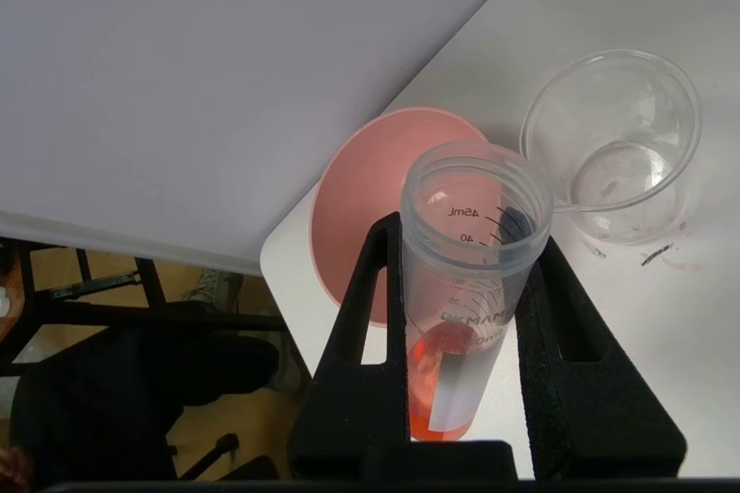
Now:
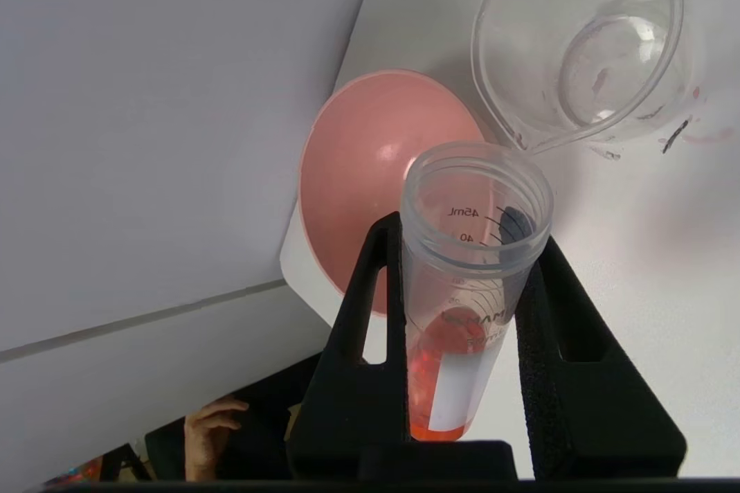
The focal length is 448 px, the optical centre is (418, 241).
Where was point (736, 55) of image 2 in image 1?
[721, 208]
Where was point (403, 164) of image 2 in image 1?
hidden
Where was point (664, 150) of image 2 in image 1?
[643, 264]
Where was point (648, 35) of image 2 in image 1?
[658, 168]
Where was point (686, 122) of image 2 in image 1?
[667, 247]
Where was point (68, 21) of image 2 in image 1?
out of view
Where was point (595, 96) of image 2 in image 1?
[601, 200]
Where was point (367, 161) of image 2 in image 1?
[391, 182]
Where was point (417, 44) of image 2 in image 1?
[467, 106]
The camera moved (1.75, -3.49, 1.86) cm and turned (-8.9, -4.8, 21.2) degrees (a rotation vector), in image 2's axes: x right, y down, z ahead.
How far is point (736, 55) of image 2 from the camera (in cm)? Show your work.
In image 1: (721, 208)
Lens distortion: small
With the camera's turn undone = (721, 208) rotated by (8.9, 4.8, -21.2) degrees = (744, 6)
Disparity in y = 6 - 55 = -49 px
Pixels from centre = 6 - 241 = -235 px
Depth = (focal length * move down - pixels from centre * move ahead) / disparity = (448 * (-3.49) - (-235) * 1.86) / (-49) = (-1563.52 - (-437.1)) / (-49) = -1126.42 / (-49) = 23.0 cm
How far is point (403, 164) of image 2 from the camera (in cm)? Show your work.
In image 1: hidden, so can't triangulate
Depth: about 33.0 cm
